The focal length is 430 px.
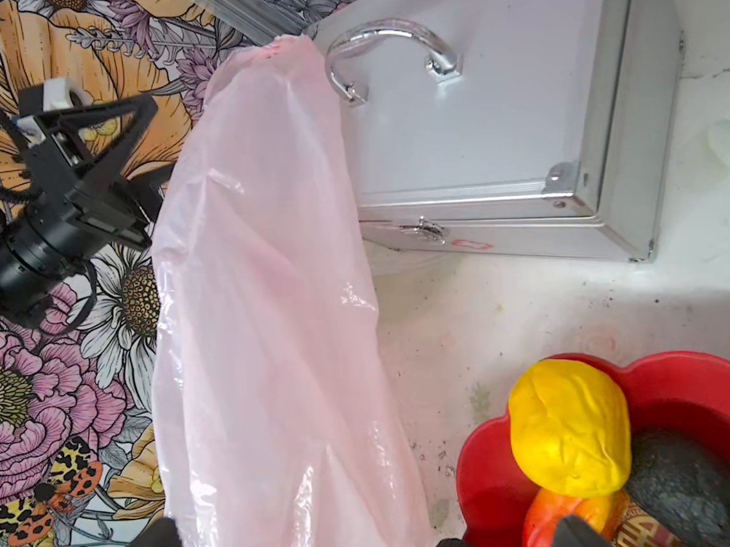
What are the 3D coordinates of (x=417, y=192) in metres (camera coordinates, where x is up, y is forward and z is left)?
(0.047, 0.274, -0.033)

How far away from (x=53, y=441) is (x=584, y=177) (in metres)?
0.72

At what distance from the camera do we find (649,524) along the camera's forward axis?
11.23 inches

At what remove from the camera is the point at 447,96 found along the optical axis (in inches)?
10.51

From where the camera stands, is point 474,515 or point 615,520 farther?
point 474,515

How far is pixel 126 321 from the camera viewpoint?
2.097 ft

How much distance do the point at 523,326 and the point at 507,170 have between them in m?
0.18

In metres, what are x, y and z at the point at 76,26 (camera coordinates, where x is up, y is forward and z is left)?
(0.285, 0.547, 0.357)

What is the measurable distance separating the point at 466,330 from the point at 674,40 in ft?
0.83

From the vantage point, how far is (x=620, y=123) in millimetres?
231

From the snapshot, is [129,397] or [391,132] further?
[129,397]

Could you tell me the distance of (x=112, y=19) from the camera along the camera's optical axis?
1.873ft

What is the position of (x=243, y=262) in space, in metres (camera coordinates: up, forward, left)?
(0.005, 0.228, 0.064)

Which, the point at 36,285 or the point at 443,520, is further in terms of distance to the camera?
the point at 443,520

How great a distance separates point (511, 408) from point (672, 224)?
0.551 ft

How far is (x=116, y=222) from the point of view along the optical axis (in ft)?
1.14

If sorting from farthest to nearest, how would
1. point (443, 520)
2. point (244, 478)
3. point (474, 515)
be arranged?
point (443, 520) > point (474, 515) > point (244, 478)

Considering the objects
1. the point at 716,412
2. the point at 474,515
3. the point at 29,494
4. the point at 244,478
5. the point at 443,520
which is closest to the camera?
the point at 244,478

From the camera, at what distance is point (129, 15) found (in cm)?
58.2

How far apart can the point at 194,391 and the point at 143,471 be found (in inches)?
23.61

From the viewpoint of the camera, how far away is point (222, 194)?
9.09 inches

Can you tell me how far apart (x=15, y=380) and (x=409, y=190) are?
58.9 cm

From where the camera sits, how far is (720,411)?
0.25 metres
